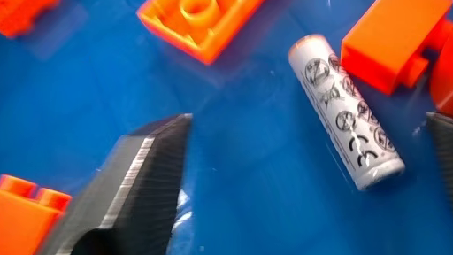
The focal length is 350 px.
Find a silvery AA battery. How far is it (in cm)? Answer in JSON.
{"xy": [370, 158], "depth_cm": 9.1}
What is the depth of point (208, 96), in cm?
12.5
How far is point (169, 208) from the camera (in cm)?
7.9
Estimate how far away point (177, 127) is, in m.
0.09
